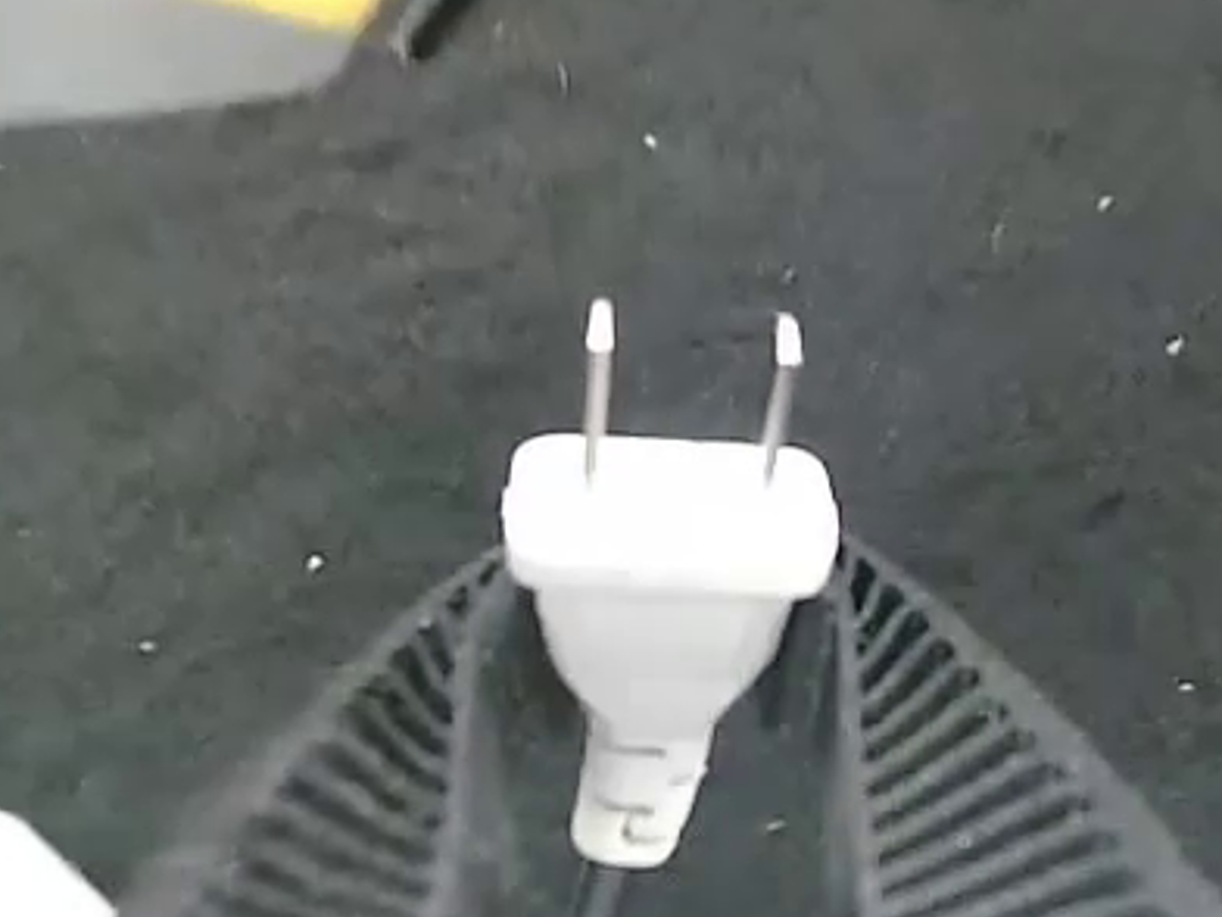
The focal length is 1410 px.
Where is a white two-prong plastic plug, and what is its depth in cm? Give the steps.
Location: (671, 516)
Edges: (537, 604), (835, 539)
Size in the image = √((835 - 537)² + (604 - 539)²) = 305 px
Real size ≈ 2.4 cm
Depth = focal length · real size / size in the image = 1410 · 2.4 / 305 = 11.1 cm
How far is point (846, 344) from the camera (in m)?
0.181
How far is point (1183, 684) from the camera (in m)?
0.173
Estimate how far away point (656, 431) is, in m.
0.173
